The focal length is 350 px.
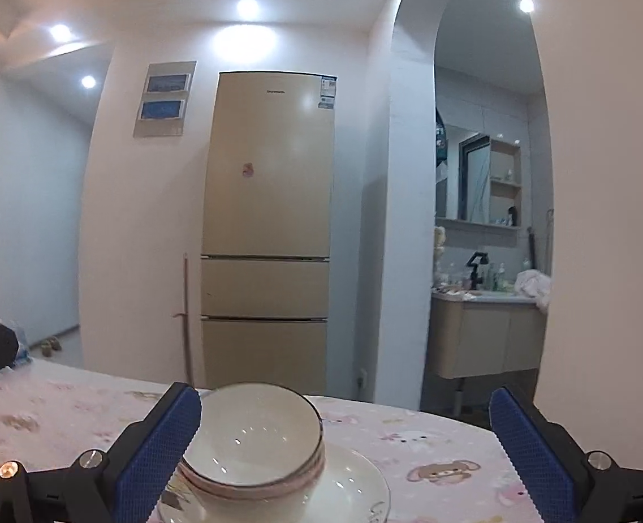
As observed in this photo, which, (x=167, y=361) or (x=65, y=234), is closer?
(x=167, y=361)

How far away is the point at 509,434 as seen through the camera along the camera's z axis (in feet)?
0.273

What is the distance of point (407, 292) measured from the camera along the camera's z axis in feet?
5.025

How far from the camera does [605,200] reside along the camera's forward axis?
404mm

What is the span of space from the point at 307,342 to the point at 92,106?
316.5 cm

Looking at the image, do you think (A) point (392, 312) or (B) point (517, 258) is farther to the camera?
(B) point (517, 258)

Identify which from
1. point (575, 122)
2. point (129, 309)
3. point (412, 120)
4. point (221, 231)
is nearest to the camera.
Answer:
point (575, 122)

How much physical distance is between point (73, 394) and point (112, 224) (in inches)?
61.07

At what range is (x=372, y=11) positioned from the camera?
1673 mm

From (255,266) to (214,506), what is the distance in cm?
119.2

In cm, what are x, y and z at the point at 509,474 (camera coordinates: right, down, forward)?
(22.7, 25.9, 31.9)

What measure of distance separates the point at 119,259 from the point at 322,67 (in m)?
1.639

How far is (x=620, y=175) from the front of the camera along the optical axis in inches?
14.43

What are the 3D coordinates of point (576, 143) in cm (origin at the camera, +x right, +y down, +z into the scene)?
(43.7, -21.6, 46.0)

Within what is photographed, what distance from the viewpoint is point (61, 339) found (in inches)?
113.29

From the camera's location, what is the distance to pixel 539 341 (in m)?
1.647

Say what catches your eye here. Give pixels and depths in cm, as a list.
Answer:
- beige fridge (268, 242): 137.3 cm
- pink-clothed table (460, 502): 28.1 cm

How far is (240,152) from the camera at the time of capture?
1.354 metres
